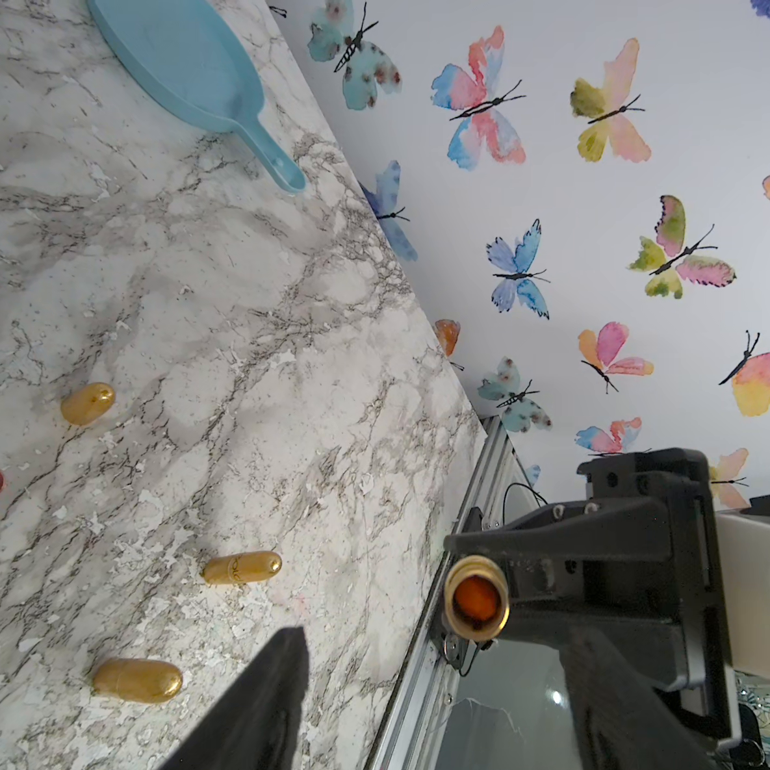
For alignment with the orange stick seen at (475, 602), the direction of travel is right.
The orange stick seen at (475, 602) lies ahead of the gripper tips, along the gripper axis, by 0.026 m.
